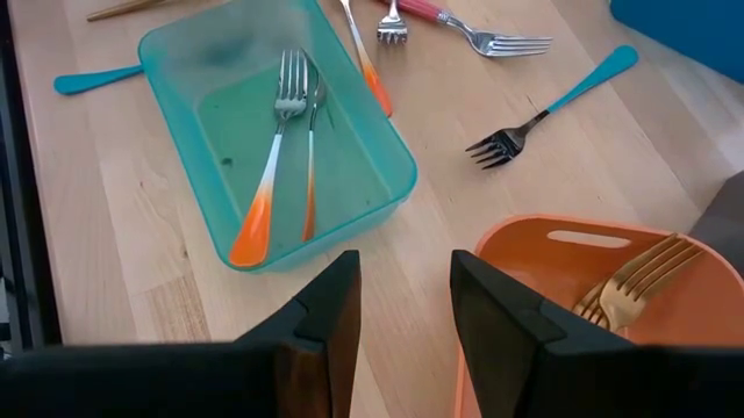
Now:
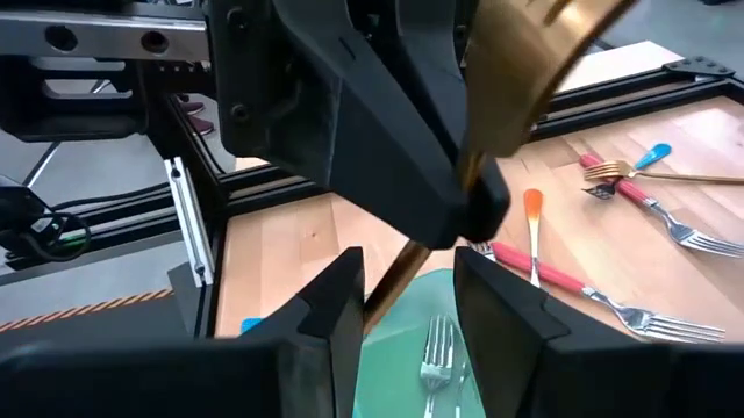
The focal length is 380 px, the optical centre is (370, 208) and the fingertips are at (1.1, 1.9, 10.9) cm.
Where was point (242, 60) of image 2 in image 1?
out of view
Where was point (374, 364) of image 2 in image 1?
[225, 106]
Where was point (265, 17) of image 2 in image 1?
out of view
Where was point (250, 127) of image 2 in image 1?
out of view
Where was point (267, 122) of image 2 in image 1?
out of view
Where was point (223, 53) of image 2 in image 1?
out of view
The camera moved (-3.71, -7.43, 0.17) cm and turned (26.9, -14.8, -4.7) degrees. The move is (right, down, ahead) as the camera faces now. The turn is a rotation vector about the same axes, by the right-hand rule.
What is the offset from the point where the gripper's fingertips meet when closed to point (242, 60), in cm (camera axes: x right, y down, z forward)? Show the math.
In image 1: out of view, so can't triangulate
Depth: about 9.6 cm
Right of the camera = (x - centre x) * depth / focal length = (242 - 370) * 9.6 / 380 = -3.2 cm
Down from the camera = (y - centre y) * depth / focal length = (60 - 208) * 9.6 / 380 = -3.7 cm
Offset = (right, down, depth) - fingertips = (-3.2, -3.7, 9.6) - (1.1, 1.9, 10.9) = (-4.3, -5.6, -1.3) cm
Would the fingertips close on that exact spot? no
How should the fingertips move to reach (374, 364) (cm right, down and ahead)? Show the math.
In image 1: (225, 106)
Lens distortion: small
Corrected for the turn = (225, 106) rotated by (-26.9, 14.8, 4.7) degrees = (333, 282)
Shift in y = 282 - 364 = -82 px
Pixels from centre = 282 - 208 = 74 px
Depth = (focal length * move down - pixels from centre * move ahead) / shift = (380 * (-7.43) - 74 * 0.17) / (-82) = (-2823.4 - 12.58) / (-82) = -2835.98 / (-82) = 34.6 cm
Right of the camera = (x - centre x) * depth / focal length = (374 - 370) * 34.6 / 380 = 0.4 cm
Down from the camera = (y - centre y) * depth / focal length = (364 - 208) * 34.6 / 380 = 14.2 cm
Offset = (right, down, depth) - fingertips = (0.4, 14.2, 34.6) - (1.1, 1.9, 10.9) = (-0.7, 12.3, 23.7) cm
Would the fingertips close on that exact spot? no
